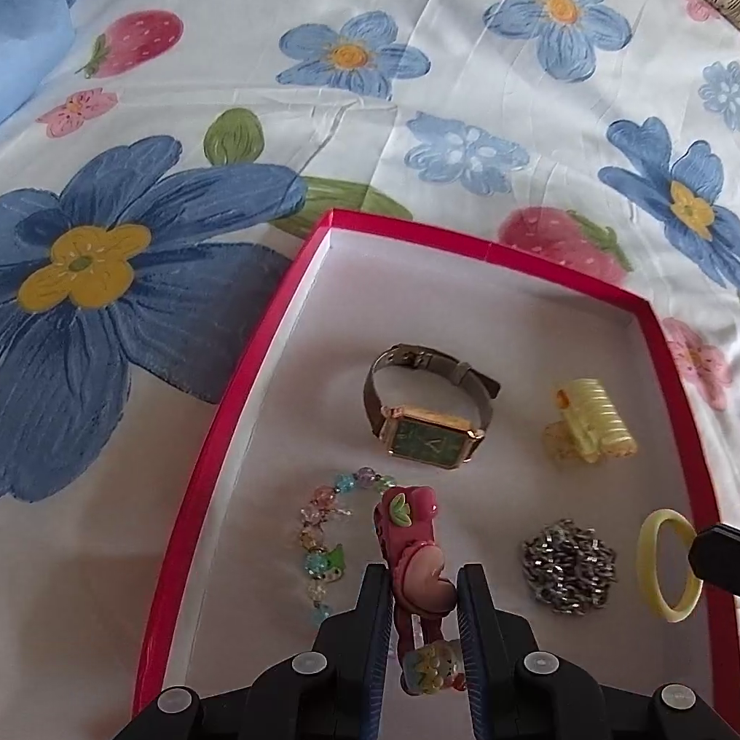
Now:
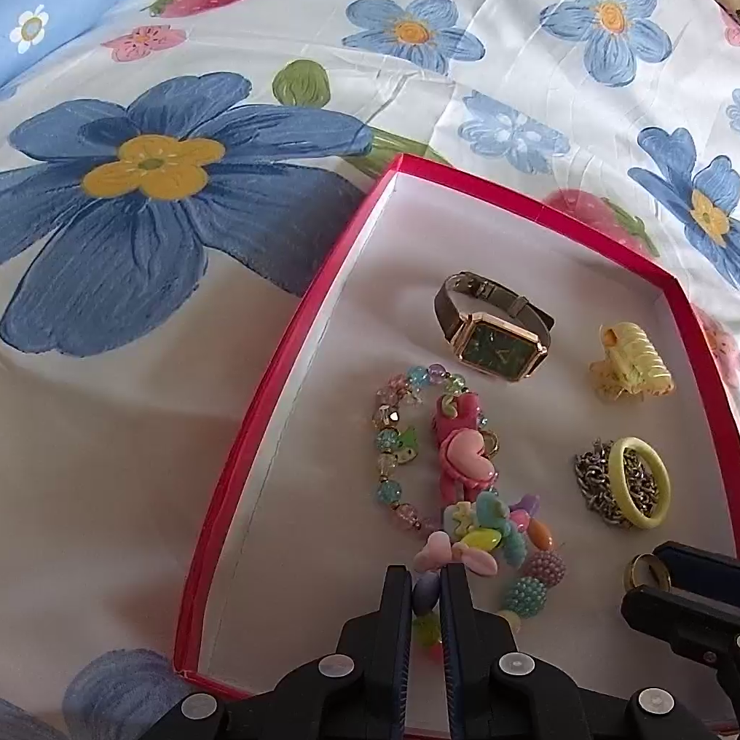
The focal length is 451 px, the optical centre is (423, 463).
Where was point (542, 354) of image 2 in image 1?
[477, 439]
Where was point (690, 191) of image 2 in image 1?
[668, 183]
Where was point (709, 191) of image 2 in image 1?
[689, 180]
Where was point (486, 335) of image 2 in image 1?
[411, 429]
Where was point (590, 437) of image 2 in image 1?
[540, 518]
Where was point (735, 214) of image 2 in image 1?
[719, 201]
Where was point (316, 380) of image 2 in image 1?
[240, 503]
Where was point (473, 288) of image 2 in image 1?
[410, 360]
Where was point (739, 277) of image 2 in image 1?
[728, 271]
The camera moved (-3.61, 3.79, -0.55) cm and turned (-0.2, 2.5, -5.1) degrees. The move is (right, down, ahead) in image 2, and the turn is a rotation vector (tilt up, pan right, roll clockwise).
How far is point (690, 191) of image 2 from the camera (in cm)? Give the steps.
Same point in image 1: (668, 183)
Lens distortion: too large to triangulate
Estimated depth ≈ 42.4 cm
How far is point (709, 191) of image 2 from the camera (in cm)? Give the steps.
Same point in image 1: (689, 180)
Lens distortion: too large to triangulate
Estimated depth ≈ 43.3 cm
